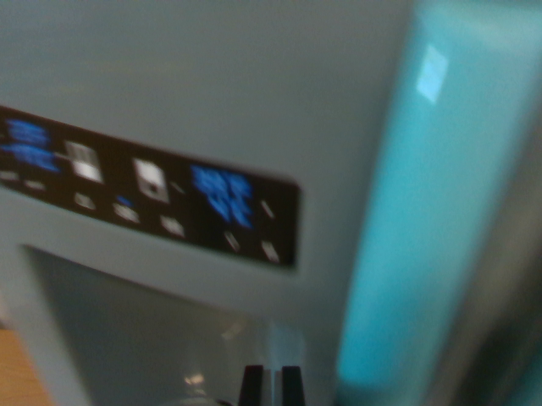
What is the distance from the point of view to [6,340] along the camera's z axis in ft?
1.756

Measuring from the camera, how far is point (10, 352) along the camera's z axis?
20.75 inches
